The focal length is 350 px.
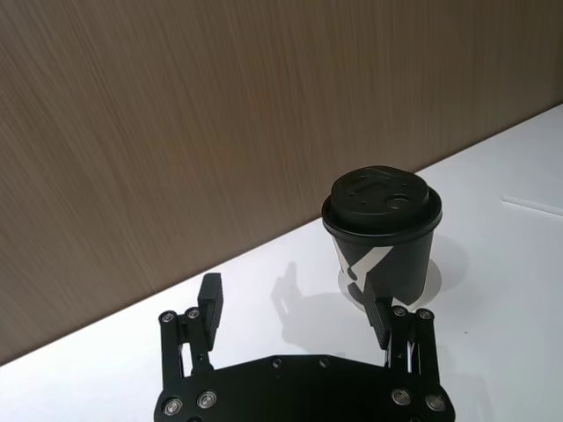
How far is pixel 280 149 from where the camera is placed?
38.8 cm

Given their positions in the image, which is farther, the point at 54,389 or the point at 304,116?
the point at 304,116

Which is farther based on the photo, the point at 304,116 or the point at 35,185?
the point at 304,116

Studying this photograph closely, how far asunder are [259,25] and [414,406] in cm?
33.0

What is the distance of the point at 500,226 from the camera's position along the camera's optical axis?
35.9 centimetres

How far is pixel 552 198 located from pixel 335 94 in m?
0.270

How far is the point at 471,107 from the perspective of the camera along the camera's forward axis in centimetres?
50.7

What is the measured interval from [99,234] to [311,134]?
247 millimetres

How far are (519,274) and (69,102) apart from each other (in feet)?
1.340

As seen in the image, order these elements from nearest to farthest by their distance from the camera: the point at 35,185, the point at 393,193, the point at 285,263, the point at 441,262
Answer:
the point at 393,193 < the point at 35,185 < the point at 441,262 < the point at 285,263

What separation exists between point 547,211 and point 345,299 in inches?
9.71

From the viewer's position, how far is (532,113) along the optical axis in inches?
22.99

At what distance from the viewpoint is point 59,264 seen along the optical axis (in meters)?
0.326

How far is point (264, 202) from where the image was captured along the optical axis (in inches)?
15.94

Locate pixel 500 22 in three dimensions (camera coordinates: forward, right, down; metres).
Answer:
(0.465, 0.298, -0.259)

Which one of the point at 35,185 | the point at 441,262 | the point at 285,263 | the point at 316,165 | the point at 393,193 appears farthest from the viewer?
the point at 316,165

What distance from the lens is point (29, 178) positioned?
0.945 feet

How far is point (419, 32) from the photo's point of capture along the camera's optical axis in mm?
412

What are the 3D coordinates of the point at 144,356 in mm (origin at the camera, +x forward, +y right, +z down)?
(304, -120, 127)

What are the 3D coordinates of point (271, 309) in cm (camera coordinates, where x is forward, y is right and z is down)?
(32.3, -0.9, 9.1)

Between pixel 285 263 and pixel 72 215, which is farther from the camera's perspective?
pixel 285 263

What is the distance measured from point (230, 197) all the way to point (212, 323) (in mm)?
237

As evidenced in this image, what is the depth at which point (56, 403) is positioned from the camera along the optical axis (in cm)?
27.8
